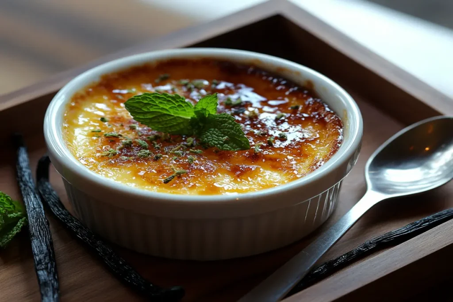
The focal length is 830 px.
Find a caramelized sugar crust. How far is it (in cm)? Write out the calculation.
Position in the image: (212, 165)
Endpoints: (63, 127), (341, 131)
Apparent span = sqrt((341 - 63)^2 + (131 - 127)^2) = 278 px
Real span: about 11.1 cm
Depth = focal length * real span / apparent span = 830 * 11.1 / 278 = 33.1 cm
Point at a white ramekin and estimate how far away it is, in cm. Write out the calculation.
Position in the image: (205, 211)
Endpoints: (67, 189), (347, 173)
Apparent span = sqrt((347 - 67)^2 + (189 - 173)^2) = 280 px
Real span: about 10.2 cm
Depth = focal length * real span / apparent span = 830 * 10.2 / 280 = 30.2 cm
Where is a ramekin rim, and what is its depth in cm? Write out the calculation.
Position in the image: (166, 196)
Endpoints: (44, 129), (361, 135)
Apparent span = sqrt((361 - 44)^2 + (135 - 129)^2) = 317 px
Real span: about 11.7 cm
Depth = focal length * real span / apparent span = 830 * 11.7 / 317 = 30.6 cm
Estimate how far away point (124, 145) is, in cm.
32.2
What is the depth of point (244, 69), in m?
0.372
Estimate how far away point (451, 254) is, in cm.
28.9
